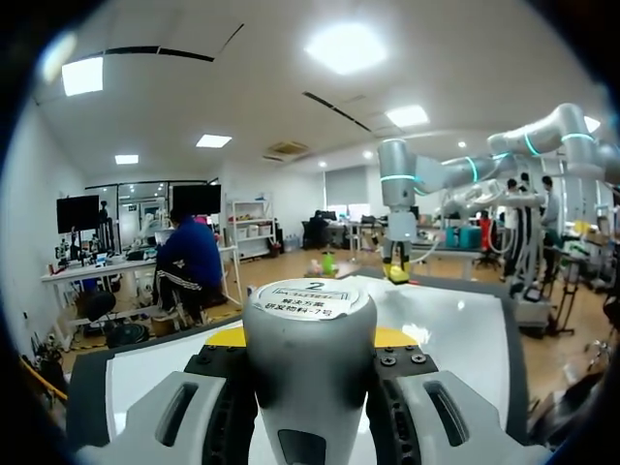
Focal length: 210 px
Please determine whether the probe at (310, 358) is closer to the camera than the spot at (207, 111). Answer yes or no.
yes
